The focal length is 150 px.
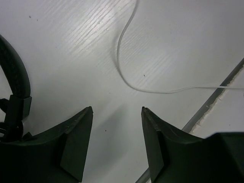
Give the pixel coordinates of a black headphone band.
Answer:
[17, 78]

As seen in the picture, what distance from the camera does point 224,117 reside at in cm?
25.3

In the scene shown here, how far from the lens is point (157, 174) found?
86mm

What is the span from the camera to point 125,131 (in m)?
0.205

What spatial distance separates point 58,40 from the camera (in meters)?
0.160

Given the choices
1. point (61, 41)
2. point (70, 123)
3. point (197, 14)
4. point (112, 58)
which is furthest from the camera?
point (197, 14)

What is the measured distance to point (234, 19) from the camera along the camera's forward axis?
0.756 feet

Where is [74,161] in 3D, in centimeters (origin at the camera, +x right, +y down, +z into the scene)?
(-3.2, 4.5, 9.6)

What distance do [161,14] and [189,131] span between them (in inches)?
7.10

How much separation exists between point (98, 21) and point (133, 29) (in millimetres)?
44

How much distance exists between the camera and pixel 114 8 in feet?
0.565

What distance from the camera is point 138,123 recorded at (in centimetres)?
20.9

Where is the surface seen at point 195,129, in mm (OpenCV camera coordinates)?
(115, 60, 238)

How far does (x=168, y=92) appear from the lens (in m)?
0.216

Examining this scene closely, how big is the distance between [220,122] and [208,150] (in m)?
0.259

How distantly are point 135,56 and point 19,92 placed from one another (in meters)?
0.131

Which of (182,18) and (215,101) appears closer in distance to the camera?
(182,18)

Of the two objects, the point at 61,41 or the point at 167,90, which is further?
the point at 167,90
